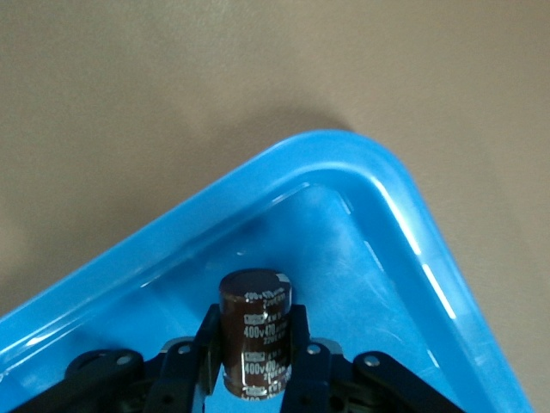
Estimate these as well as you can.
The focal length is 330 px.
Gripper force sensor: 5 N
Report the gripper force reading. The gripper force reading is 5 N.
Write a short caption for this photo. A robot gripper holds a cylindrical component over a plastic tray.
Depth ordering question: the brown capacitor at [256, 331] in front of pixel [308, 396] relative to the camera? No.
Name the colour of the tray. The tray is bright blue.
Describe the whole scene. A black two-fingered gripper reaches in from the bottom edge with a dark brown cylinder with pale printing between its fingers. Beneath it is a shiny blue tray with a raised rim and a rounded corner, resting on a plain beige surface.
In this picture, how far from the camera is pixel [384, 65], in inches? 5.5 inches.
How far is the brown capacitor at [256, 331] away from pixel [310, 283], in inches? 1.7 inches.
